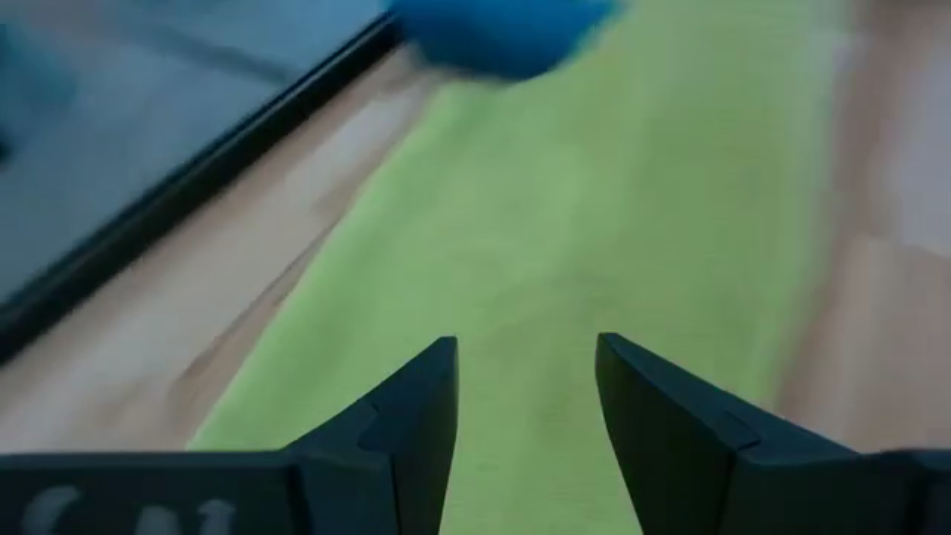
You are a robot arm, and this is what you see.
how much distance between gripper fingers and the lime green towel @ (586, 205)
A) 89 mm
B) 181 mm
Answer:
B)
